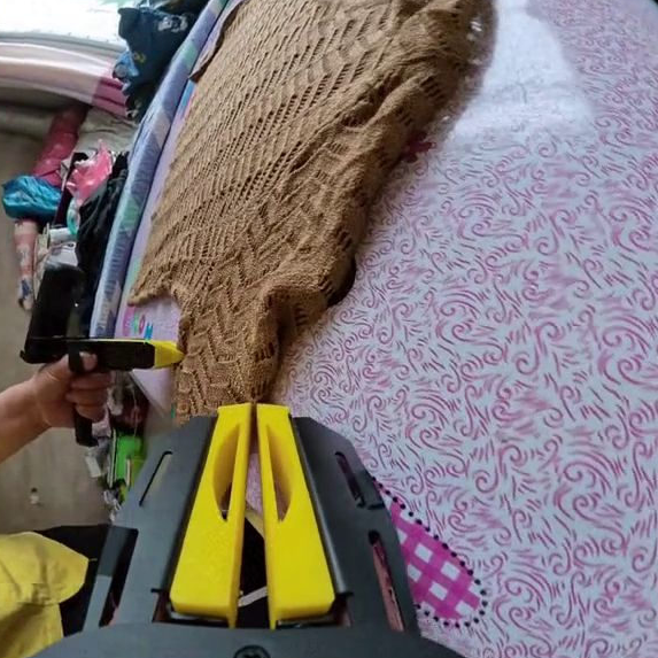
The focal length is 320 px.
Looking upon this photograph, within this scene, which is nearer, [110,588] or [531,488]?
[110,588]

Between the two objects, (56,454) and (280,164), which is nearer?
(280,164)

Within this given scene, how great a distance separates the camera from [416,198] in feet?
0.52

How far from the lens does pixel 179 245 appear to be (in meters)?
0.38

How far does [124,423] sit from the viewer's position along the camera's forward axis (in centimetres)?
190.8

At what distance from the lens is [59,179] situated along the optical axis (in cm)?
157.2

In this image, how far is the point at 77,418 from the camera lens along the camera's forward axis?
269mm

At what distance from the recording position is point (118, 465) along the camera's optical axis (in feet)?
5.97

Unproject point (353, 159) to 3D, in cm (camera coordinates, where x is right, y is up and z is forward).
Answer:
(1.7, 9.7, 17.8)

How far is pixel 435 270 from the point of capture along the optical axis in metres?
0.14

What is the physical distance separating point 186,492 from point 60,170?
8.288 feet

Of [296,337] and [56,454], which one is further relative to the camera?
[56,454]

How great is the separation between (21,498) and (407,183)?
2950 mm

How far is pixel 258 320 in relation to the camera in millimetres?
197

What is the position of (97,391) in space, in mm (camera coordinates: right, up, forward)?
(-237, -54, 270)

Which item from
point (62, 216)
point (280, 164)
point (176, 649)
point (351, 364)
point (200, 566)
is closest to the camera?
point (176, 649)

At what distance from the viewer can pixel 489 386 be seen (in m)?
0.11

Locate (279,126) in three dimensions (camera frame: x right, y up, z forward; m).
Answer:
(-0.033, 0.181, 0.264)

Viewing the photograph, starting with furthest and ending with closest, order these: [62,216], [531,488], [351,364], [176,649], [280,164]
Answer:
[62,216], [280,164], [351,364], [531,488], [176,649]

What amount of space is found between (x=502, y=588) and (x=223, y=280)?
0.28 m

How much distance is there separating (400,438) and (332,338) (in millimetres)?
66

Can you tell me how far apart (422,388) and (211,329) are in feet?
0.65

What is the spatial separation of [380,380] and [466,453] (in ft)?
0.17
